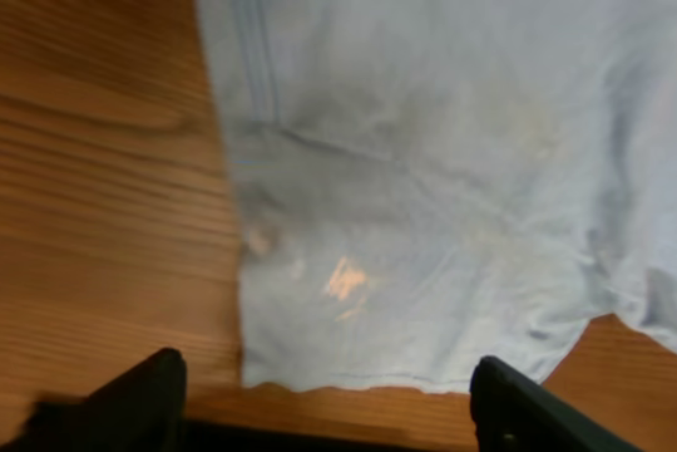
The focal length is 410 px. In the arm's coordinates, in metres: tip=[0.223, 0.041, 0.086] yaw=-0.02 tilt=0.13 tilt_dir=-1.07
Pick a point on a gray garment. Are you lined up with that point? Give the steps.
Gray garment: at (445, 129)
Going straight down, the gripper lands at: (315, 184)
Error right in the image ≈ 0.054 m
Error up in the image ≈ 0.024 m
Image right, in the arm's axes = (cos(yaw), sin(yaw)) = (cos(-0.02), sin(-0.02)) = (1.000, -0.020)
Image up, in the arm's axes = (-sin(yaw), cos(yaw)) = (0.020, 1.000)
Move = error right × image right + error up × image up = 0.054 × (1.000, -0.020) + 0.024 × (0.020, 1.000) = (0.054, 0.023) m
Target = tip + move = (0.223, 0.041) + (0.054, 0.023) = (0.277, 0.064) m
Length of the move = √(0.054² + 0.023²) = 0.059 m
Lined up (within 0.02 m)? 0.059 ≥ 0.02, so no
